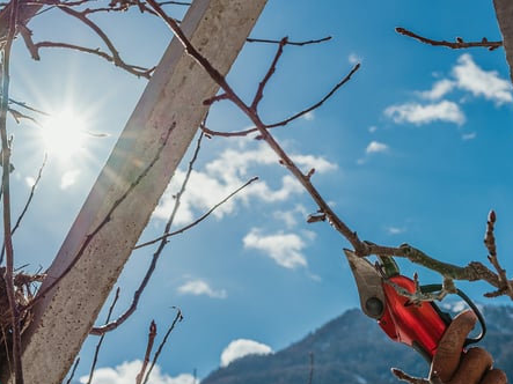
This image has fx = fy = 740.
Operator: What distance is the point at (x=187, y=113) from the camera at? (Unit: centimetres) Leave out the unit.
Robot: 88.5
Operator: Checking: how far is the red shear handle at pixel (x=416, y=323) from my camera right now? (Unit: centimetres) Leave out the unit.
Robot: 76.4
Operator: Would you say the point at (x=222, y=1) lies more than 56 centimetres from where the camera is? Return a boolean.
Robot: True
